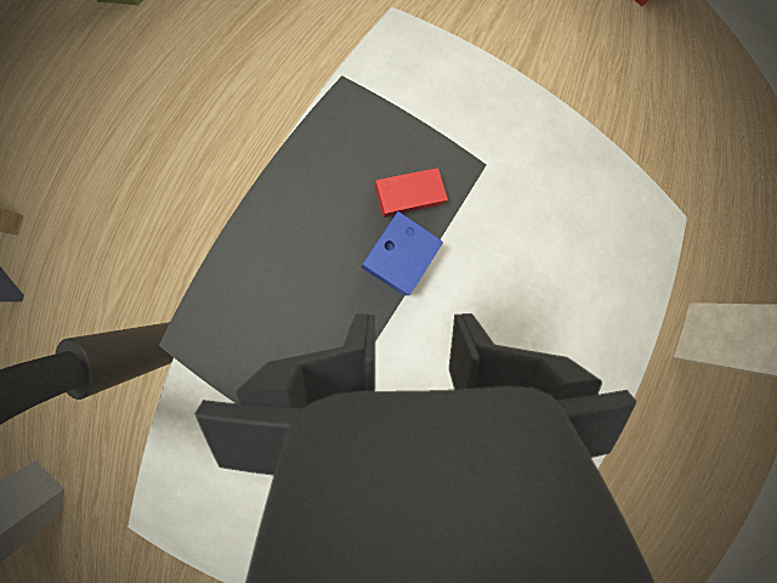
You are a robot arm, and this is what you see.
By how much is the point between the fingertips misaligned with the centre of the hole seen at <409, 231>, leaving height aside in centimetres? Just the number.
9.2

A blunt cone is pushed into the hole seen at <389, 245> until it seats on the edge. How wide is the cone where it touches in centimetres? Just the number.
1.1

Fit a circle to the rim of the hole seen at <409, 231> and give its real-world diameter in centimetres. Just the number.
1.0

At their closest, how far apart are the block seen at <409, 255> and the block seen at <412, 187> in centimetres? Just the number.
0.5

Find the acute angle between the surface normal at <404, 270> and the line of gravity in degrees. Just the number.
0

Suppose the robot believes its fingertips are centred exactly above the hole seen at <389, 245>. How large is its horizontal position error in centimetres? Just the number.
6.9

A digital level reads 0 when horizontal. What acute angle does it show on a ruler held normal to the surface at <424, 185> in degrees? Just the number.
90

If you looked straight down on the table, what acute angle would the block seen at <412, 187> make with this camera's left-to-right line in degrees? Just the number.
15

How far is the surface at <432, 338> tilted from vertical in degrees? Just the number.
90

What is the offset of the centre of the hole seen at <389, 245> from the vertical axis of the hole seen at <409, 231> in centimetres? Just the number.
2.6

